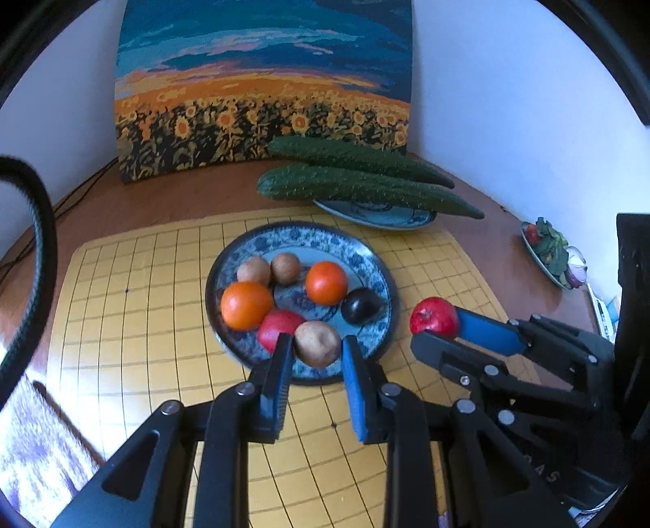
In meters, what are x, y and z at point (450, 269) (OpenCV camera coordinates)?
(0.154, -0.008, 0.252)

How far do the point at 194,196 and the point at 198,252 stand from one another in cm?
10.2

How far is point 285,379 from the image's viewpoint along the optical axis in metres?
0.091

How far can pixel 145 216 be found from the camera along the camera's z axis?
0.235m

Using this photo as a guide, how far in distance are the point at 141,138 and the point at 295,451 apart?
395mm

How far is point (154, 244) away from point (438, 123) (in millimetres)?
547

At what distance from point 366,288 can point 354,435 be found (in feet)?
0.341

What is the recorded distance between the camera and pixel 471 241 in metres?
0.303

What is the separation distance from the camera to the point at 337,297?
0.582ft

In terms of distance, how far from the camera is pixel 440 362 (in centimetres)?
10.9

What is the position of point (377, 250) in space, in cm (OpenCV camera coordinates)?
(6.5, -2.7, 24.9)

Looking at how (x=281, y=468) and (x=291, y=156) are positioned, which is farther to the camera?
(x=291, y=156)

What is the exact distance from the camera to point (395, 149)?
41.0 centimetres

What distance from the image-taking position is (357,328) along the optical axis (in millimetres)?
183

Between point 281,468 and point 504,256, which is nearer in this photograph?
point 281,468

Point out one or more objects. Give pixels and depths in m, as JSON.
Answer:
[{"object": "blue patterned plate", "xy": [382, 280], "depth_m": 0.208}, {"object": "table", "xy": [183, 199], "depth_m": 0.261}, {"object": "yellow grid mat", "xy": [122, 325], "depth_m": 0.153}]

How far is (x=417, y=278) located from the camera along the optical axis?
0.768 ft

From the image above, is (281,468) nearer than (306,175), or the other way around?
(281,468)
